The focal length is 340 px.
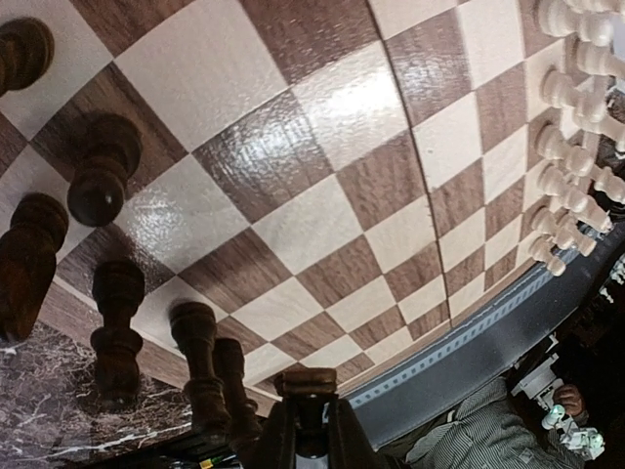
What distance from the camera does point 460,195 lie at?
0.418 feet

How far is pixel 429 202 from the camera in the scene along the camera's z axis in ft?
0.40

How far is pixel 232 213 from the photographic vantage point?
9.6 cm

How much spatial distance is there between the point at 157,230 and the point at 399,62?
83 mm

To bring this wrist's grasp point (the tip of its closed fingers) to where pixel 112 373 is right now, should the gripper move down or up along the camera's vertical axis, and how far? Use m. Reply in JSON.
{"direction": "up", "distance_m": 0.020}

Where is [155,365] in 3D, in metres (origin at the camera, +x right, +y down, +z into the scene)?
(-0.066, 0.057, 0.131)

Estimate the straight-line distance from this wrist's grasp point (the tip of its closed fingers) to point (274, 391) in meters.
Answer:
0.10

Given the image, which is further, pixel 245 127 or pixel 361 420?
pixel 361 420

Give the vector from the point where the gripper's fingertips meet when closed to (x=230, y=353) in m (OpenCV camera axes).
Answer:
(-0.033, -0.005, 0.039)

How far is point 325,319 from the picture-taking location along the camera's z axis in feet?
0.49

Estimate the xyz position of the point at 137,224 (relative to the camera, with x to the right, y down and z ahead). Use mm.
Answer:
(-47, -3, 87)

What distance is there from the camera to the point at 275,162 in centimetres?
9.0

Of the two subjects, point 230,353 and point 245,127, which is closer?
point 245,127

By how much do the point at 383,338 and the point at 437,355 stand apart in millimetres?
172

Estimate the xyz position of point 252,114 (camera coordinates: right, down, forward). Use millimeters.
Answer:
(-13, -30, 79)

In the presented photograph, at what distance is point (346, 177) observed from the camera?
102 mm

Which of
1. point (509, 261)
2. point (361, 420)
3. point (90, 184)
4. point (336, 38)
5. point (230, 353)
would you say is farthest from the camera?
point (361, 420)

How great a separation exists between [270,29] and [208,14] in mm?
15

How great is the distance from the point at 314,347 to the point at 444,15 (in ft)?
0.50

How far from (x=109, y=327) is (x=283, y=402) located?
0.171 ft

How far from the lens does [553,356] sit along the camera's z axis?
0.76 m

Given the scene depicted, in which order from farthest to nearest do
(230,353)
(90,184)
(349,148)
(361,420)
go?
(361,420), (230,353), (349,148), (90,184)

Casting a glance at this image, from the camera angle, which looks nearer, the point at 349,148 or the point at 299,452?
the point at 299,452

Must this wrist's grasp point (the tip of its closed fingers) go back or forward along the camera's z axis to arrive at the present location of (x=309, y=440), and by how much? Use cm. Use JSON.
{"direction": "back", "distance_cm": 2.3}

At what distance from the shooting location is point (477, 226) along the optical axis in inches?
5.78

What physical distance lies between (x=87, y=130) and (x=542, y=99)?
0.16 meters

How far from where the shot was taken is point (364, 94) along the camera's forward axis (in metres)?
0.09
